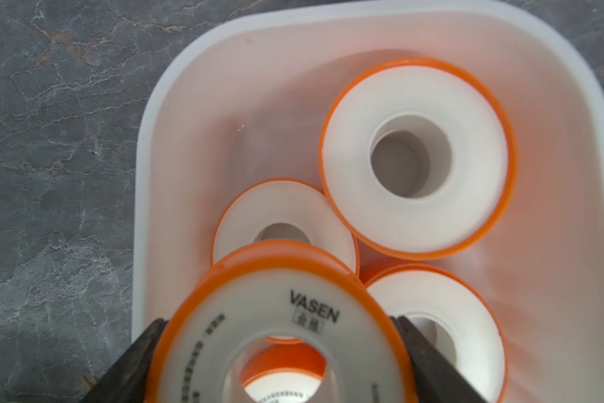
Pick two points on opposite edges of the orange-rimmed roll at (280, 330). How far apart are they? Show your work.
Actual span ≈ 6.0 cm
Opposite edges: (164, 332), (396, 330)
Span in the image = √((396 - 164)² + (332 - 330)²) = 232 px
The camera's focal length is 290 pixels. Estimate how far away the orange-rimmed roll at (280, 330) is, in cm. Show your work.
Depth = focal length × actual span / span in the image = 290 × 6.0 / 232 = 7.5 cm
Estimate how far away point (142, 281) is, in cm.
10.5
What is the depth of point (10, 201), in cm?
18.9
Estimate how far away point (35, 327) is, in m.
0.18
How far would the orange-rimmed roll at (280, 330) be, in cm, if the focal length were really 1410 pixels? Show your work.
Depth = focal length × actual span / span in the image = 1410 × 6.0 / 232 = 36.5 cm
